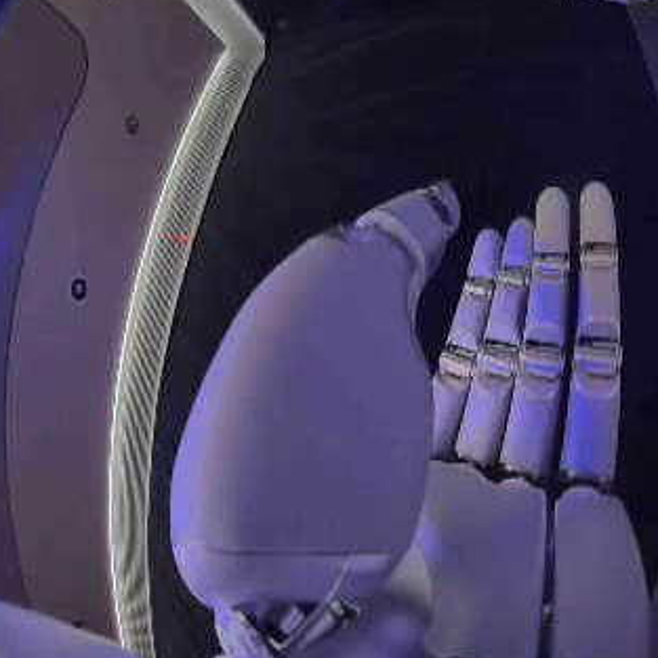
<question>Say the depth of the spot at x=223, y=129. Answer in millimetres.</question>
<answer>1188 mm or so.</answer>
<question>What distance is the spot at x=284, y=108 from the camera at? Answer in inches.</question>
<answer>Its depth is about 39.2 in.</answer>
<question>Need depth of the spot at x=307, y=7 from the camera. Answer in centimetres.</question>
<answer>Estimated at 113.2 cm.</answer>
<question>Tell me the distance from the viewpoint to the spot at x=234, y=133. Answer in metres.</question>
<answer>It's about 1.184 m away.</answer>
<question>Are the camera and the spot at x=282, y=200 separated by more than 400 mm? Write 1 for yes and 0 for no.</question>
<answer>1</answer>
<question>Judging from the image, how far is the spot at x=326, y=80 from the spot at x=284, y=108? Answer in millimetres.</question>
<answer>Best guess: 197 mm.</answer>
